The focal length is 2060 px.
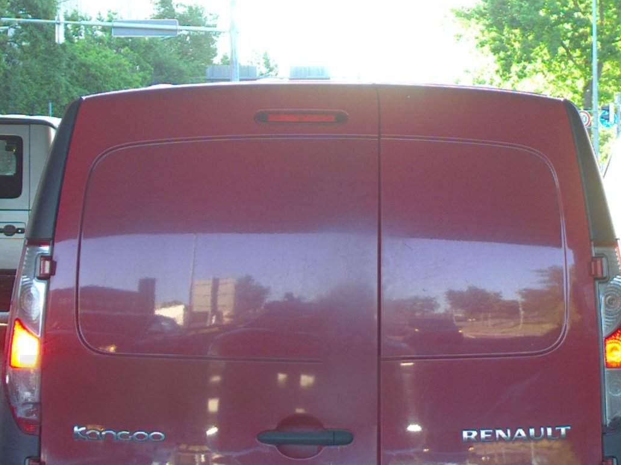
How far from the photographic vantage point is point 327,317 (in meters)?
5.09

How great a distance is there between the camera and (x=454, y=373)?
5075 millimetres

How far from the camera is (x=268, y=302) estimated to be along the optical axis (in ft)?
16.7

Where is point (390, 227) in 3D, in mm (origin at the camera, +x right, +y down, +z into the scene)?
(199, -12, 5117)

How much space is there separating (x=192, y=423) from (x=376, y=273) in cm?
59

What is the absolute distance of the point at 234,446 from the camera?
5.06 metres

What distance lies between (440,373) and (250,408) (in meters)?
0.47

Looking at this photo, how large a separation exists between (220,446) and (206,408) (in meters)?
0.10

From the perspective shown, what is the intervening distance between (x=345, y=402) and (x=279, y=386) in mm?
168

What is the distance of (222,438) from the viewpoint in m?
5.16

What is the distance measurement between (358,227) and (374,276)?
13 cm

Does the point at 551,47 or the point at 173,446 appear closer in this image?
the point at 173,446

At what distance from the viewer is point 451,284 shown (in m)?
5.10

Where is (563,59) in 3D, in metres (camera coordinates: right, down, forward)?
(9.20, -6.25, 74.70)

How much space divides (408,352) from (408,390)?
0.31 ft

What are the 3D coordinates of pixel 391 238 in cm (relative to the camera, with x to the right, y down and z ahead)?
(20, 1, 508)

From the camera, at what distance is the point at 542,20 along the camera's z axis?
7141 cm

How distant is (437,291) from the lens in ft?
16.7

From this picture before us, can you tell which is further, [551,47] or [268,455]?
[551,47]

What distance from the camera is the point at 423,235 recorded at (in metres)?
5.10

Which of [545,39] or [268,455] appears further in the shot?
[545,39]
